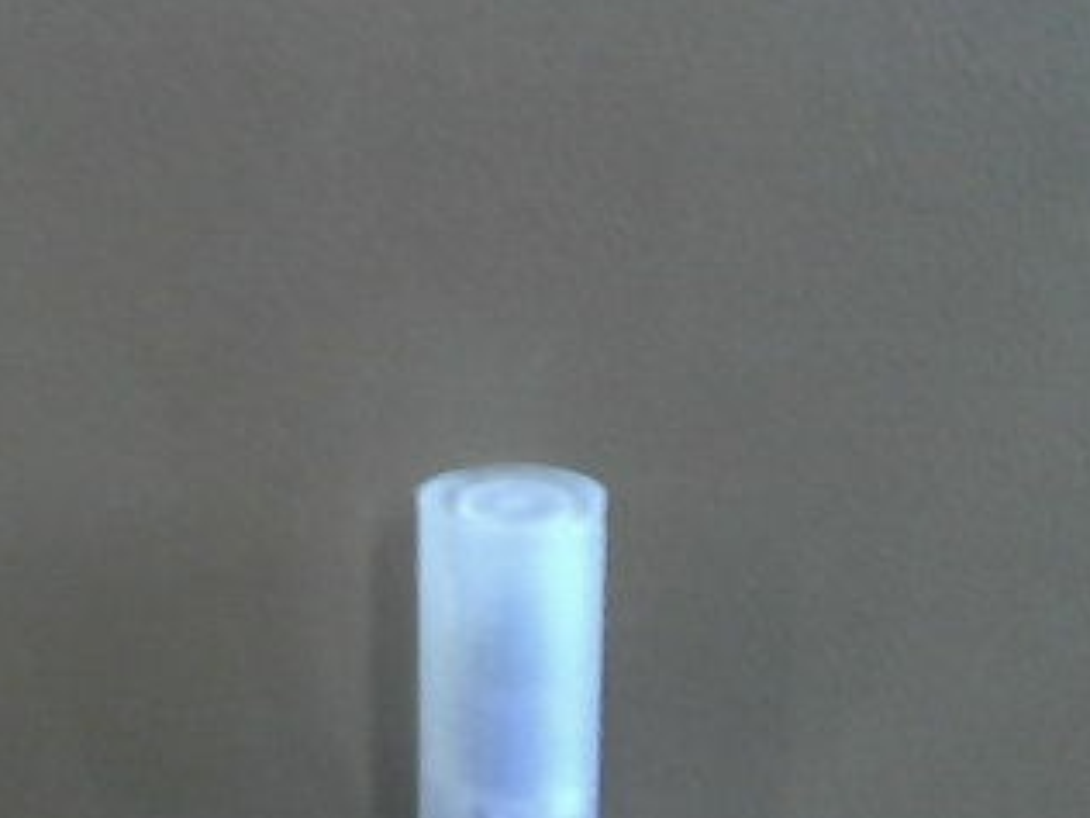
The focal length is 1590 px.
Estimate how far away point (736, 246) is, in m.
0.14
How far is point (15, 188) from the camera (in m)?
0.14
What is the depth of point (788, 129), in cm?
14.1
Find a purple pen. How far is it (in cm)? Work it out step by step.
Location: (512, 540)
Edge pixels: (422, 792), (595, 792)
Span in pixels = 595 - 422 = 173 px
True span ≈ 1.5 cm
Depth = focal length · true span / span in pixels = 1590 · 1.5 / 173 = 13.8 cm
